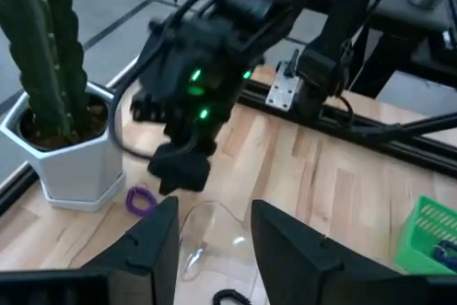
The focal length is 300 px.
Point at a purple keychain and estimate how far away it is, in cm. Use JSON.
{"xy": [139, 192], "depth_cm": 46.7}
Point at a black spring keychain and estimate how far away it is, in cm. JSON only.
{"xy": [229, 294], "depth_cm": 38.1}
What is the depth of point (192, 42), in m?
0.252
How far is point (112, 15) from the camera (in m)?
2.637
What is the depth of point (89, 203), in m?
0.426
